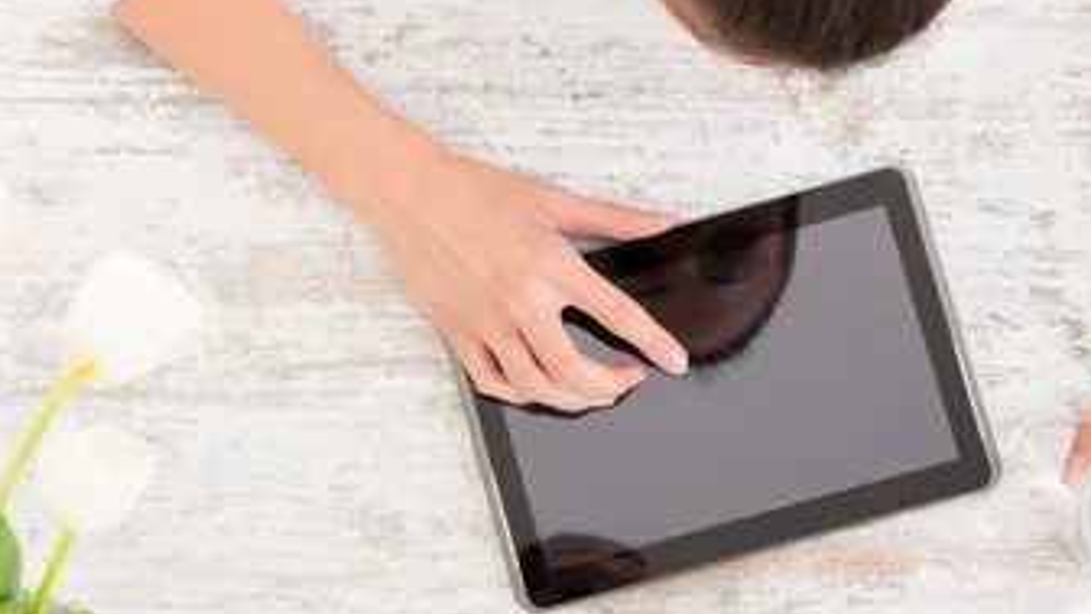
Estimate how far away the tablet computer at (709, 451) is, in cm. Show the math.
Edge pixels: (477, 455), (958, 321)
Real size ≈ 27.4 cm
Apparent size = √((958 − 477)² + (455 − 321)²) = 499 px
Focal length ≈ 1530 px
Distance = focal length × real size ÷ apparent size = 1530 × 27.4 ÷ 499 = 84.0 cm
